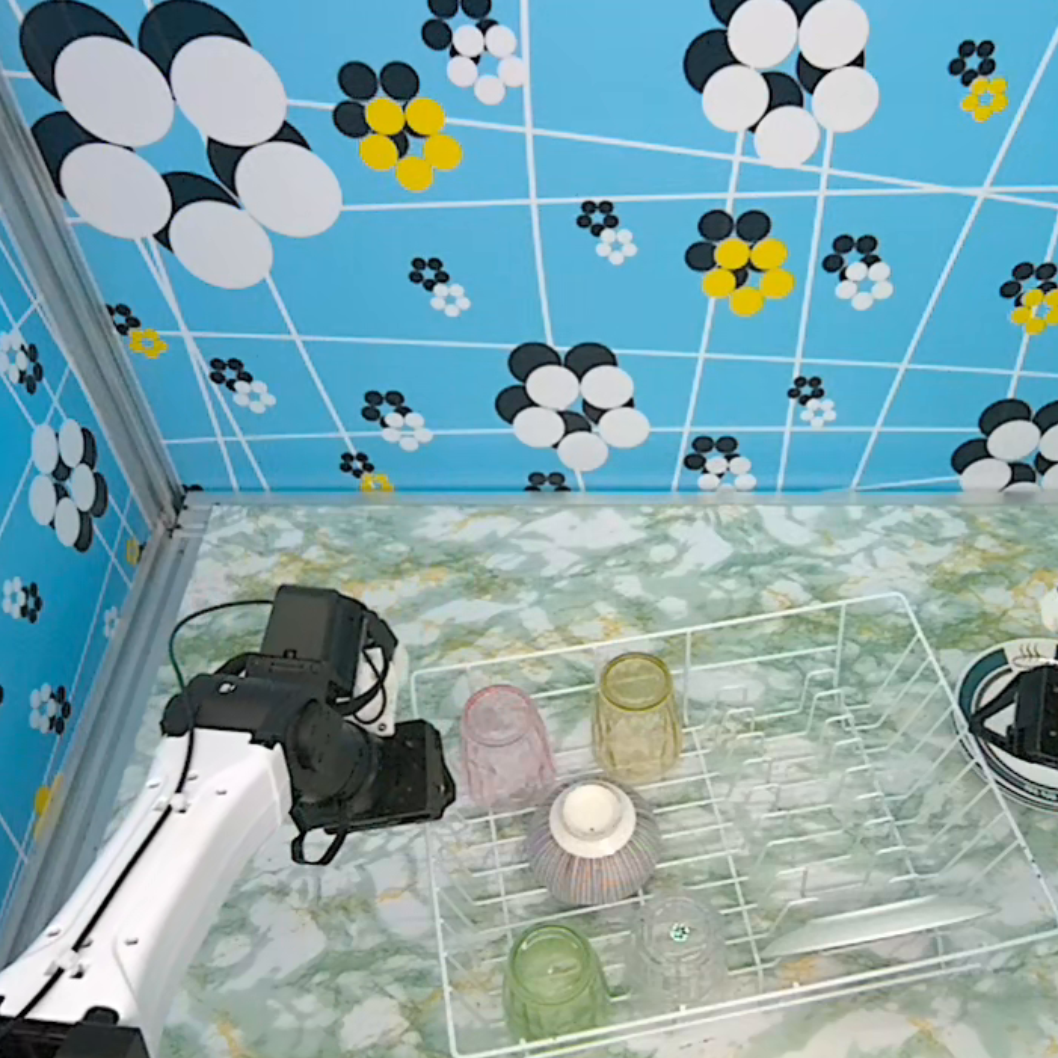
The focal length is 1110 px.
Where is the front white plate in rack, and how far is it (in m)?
(873, 925), 0.762 m
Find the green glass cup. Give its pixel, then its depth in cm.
(553, 977), 78.7 cm
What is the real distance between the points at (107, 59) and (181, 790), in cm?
66.5
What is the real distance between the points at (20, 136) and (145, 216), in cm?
11.1
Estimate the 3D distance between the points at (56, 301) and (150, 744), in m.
0.422
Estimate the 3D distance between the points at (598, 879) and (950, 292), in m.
0.643
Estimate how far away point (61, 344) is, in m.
1.057
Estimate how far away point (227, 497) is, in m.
1.256
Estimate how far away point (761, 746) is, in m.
1.029
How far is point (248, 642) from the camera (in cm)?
111.2
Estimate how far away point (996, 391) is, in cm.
115.6
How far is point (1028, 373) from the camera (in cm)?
113.7
